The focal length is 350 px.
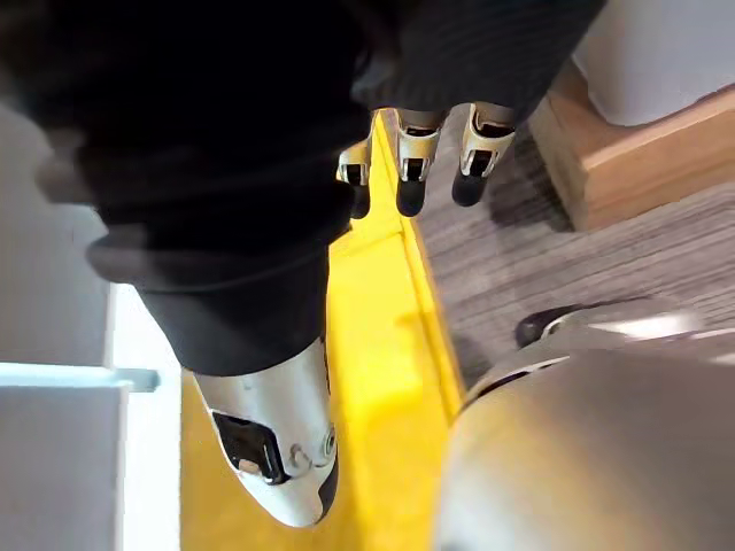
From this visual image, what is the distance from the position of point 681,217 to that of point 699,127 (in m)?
0.17

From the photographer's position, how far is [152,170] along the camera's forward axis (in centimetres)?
4.5

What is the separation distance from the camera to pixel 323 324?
70 millimetres

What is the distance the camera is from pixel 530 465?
0.317ft

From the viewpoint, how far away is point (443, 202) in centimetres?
70.6

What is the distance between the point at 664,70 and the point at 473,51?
39.1 centimetres

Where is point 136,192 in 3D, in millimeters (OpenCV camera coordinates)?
(-29, -13, 46)

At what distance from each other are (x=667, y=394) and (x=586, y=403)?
0.070ft

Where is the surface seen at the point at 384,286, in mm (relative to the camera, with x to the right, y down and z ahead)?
(34, -4, 483)

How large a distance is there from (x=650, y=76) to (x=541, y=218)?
298 mm

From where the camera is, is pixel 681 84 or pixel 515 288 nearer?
pixel 681 84

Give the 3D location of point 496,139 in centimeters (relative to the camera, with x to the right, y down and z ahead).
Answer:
(5.4, -5.9, 13.7)

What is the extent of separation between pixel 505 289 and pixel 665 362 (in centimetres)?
51.8

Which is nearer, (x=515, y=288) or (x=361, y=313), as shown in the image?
(x=361, y=313)

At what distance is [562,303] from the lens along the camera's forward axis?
0.56 meters

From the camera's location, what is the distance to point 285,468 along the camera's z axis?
0.232ft

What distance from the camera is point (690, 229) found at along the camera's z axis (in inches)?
19.55

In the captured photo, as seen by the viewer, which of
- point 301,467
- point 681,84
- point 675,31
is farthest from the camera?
point 681,84

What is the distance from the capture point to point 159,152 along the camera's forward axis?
0.145ft

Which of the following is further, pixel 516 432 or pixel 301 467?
pixel 516 432

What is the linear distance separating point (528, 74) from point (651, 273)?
58.0 cm

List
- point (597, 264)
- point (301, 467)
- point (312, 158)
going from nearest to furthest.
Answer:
point (312, 158), point (301, 467), point (597, 264)

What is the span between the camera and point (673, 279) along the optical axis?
1.618 feet
